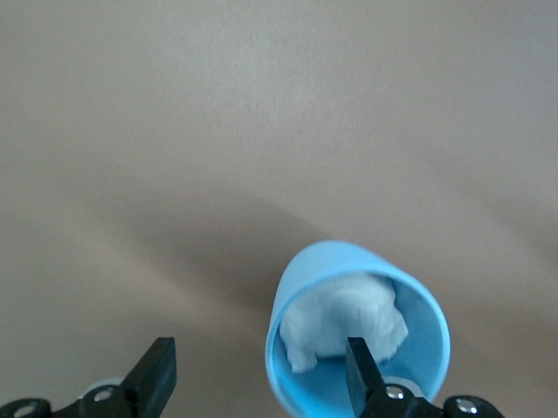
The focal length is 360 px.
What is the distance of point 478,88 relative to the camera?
238mm

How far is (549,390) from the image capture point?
265mm

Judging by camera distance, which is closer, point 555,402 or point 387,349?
point 387,349

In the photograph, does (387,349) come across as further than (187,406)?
No

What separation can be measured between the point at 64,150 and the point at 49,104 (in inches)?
1.21

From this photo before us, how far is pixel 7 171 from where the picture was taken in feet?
0.79

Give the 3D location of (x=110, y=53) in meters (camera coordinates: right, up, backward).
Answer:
(-0.109, 0.100, -0.233)

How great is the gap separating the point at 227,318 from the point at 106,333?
0.09 m

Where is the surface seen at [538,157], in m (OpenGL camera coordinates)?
(0.179, 0.035, -0.243)

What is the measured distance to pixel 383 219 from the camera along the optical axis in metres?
0.25

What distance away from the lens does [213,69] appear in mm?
235

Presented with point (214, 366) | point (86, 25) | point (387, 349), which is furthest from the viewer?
point (214, 366)

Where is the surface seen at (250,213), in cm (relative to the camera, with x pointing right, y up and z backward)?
(-2.0, -0.3, -24.7)

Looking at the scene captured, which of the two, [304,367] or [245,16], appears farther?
[245,16]

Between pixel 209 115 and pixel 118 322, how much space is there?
15.9cm

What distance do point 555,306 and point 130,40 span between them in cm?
34.8

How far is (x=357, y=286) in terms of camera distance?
0.18 m

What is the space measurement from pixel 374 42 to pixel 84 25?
186 mm

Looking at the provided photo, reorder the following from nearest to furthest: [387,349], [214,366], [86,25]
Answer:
[387,349]
[86,25]
[214,366]

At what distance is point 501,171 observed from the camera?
24.4 centimetres

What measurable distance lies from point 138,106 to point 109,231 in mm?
87

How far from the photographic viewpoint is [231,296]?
0.25m

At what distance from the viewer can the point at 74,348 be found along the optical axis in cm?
25.8
